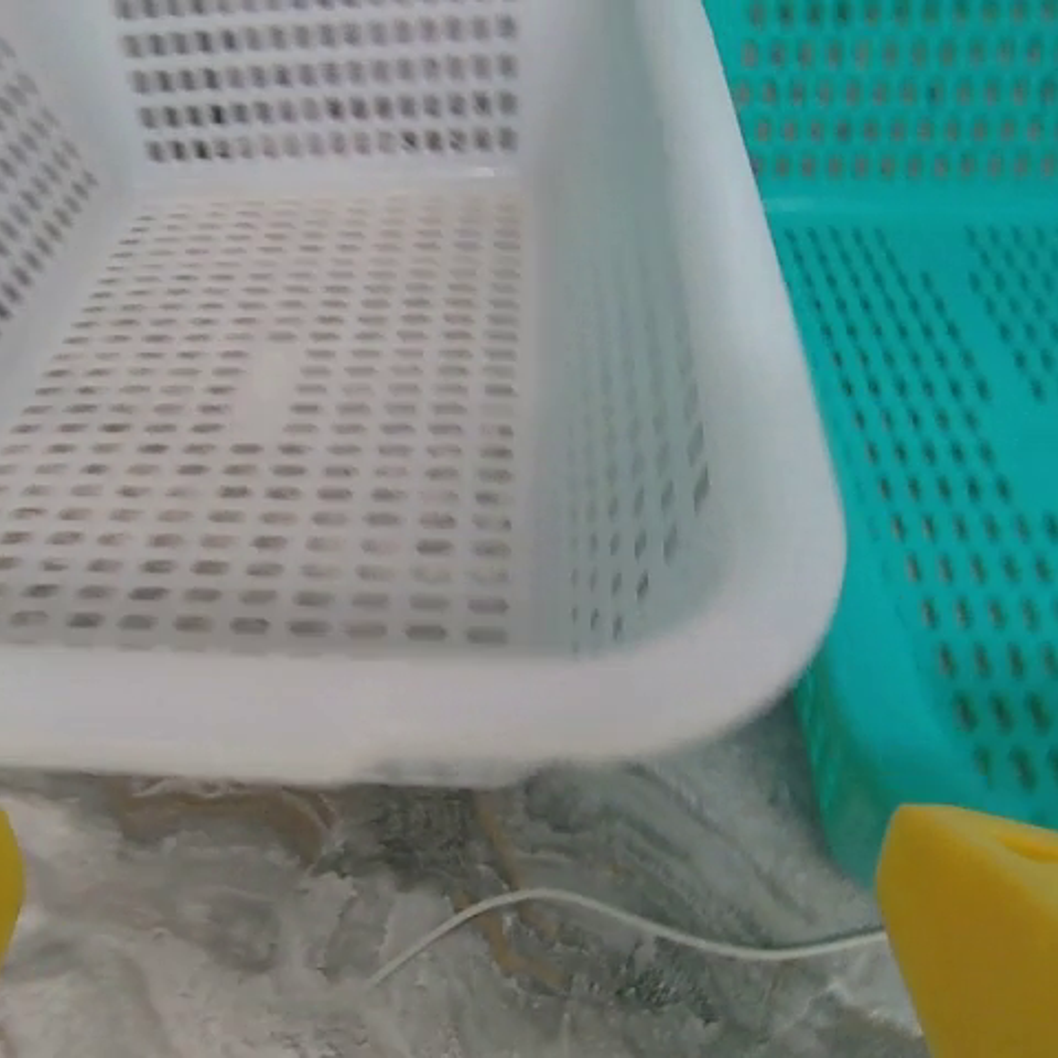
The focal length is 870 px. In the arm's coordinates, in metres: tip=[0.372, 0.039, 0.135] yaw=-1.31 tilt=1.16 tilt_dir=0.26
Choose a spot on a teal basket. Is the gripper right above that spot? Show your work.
Teal basket: pixel (940, 142)
Where the gripper would land: (452, 1056)
Error right in the image: about 0.199 m
Error up in the image: about 0.309 m
Image right, in the arm's axes = (cos(yaw), sin(yaw)) = (cos(-1.31), sin(-1.31)) = (0.258, -0.966)
Image up, in the arm's axes = (-sin(yaw), cos(yaw)) = (0.966, 0.258)
Move = error right * image right + error up * image up = 0.199 * (0.258, -0.966) + 0.309 * (0.966, 0.258) = (0.350, -0.113) m
Goal = tip + move = (0.372, 0.039) + (0.350, -0.113) = (0.722, -0.074) m
Length of the move = sqrt(0.350^2 + (-0.113)^2) = 0.368 m
Lined up (within 0.02 m)? 0.368 >= 0.02, so no
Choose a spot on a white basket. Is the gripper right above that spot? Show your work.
White basket: pixel (314, 358)
Where the gripper would land: (452, 1056)
Error right in the image: about -0.047 m
Error up in the image: about 0.212 m
Image right, in the arm's axes = (cos(yaw), sin(yaw)) = (cos(-1.31), sin(-1.31)) = (0.258, -0.966)
Image up, in the arm's axes = (-sin(yaw), cos(yaw)) = (0.966, 0.258)
Move = error right * image right + error up * image up = -0.047 * (0.258, -0.966) + 0.212 * (0.966, 0.258) = (0.193, 0.100) m
Goal = tip + move = (0.372, 0.039) + (0.193, 0.100) = (0.565, 0.139) m
Length of the move = sqrt(0.193^2 + 0.100^2) = 0.217 m
Lined up (within 0.02 m)? 0.217 >= 0.02, so no
